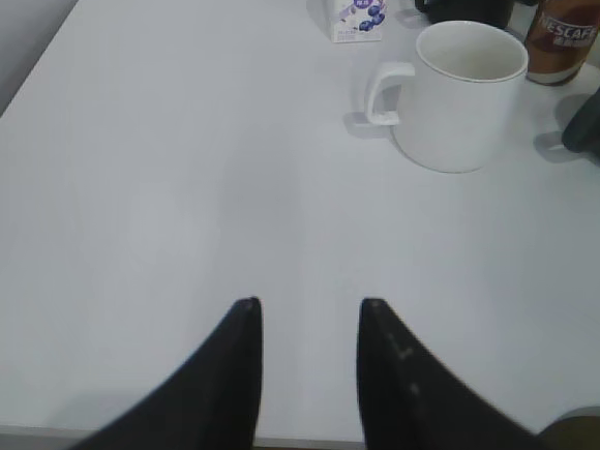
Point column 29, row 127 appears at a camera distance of 0.430 m.
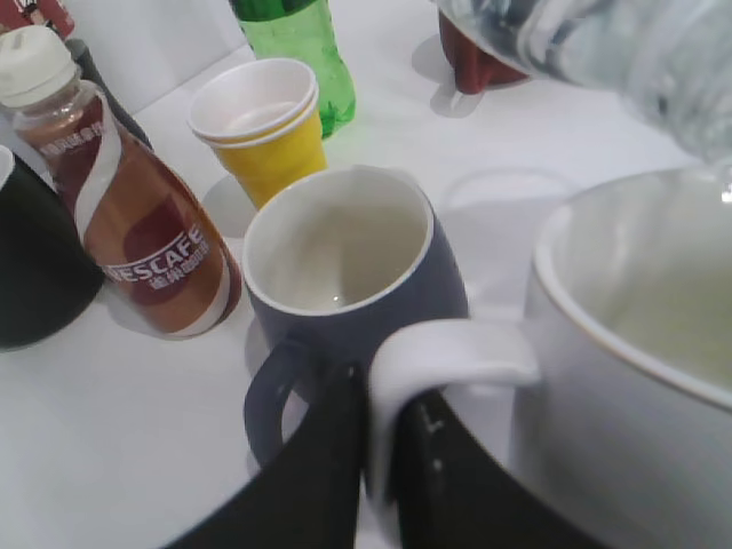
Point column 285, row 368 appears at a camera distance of 0.197 m.
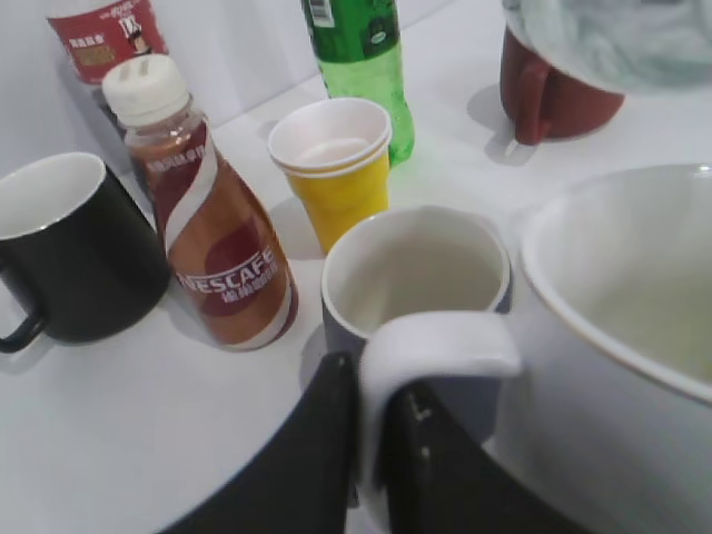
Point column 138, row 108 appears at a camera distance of 0.224 m.
